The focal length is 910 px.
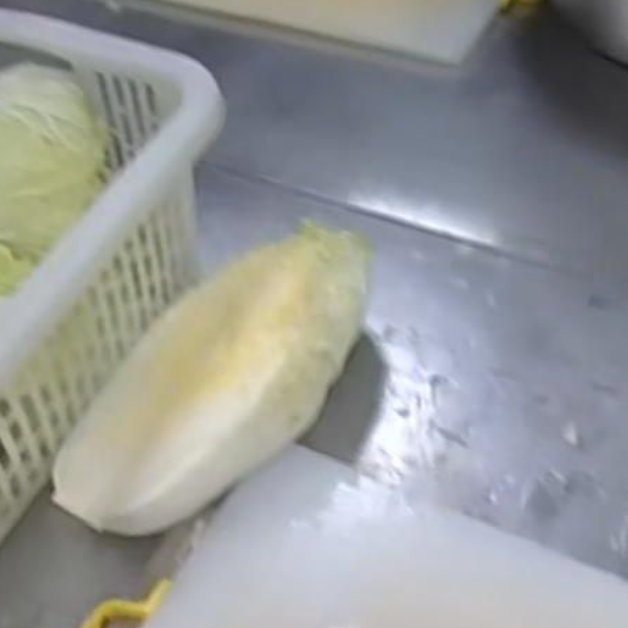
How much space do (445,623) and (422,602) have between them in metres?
0.017

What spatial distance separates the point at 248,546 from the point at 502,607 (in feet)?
0.496

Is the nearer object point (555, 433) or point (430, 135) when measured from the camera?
point (555, 433)

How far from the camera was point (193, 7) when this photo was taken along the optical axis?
98.6 centimetres

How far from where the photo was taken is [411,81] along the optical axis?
886 mm

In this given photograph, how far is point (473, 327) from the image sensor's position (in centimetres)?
66.7

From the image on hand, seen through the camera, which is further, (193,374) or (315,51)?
(315,51)

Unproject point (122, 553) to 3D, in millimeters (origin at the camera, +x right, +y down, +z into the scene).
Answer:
(-123, 154, 593)

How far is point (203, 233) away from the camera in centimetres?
77.0

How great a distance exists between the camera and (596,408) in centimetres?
60.9

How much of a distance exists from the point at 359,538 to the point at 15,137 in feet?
1.181

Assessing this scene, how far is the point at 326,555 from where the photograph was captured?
53.7 centimetres

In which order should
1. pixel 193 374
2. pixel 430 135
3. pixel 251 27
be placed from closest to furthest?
pixel 193 374
pixel 430 135
pixel 251 27

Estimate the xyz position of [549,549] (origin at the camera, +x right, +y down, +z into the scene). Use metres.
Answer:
(0.143, 0.143, 0.552)

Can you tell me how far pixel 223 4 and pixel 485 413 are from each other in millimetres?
583

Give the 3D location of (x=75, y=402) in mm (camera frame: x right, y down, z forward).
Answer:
(-155, 58, 601)

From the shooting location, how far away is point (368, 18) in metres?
0.950

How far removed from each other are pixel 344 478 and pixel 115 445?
145mm

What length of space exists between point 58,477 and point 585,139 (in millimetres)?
539

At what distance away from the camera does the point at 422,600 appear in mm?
526

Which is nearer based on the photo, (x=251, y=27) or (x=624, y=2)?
(x=624, y=2)

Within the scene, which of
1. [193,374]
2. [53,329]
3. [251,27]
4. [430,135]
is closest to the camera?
[53,329]

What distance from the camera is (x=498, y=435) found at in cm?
61.0
